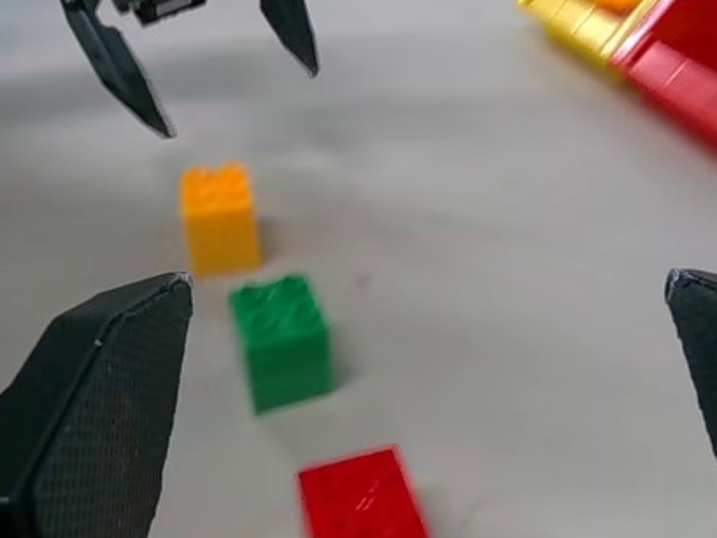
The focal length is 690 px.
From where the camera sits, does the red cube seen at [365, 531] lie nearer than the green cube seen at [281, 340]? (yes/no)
Yes

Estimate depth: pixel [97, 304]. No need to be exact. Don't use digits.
Eight centimetres

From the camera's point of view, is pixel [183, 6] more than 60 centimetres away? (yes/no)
No

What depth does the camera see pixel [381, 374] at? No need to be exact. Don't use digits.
Twenty-seven centimetres

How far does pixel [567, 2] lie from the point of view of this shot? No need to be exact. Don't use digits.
Forty-nine centimetres

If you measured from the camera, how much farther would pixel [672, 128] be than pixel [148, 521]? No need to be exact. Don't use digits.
Thirty-four centimetres

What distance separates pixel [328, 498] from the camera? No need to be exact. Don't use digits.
Nineteen centimetres

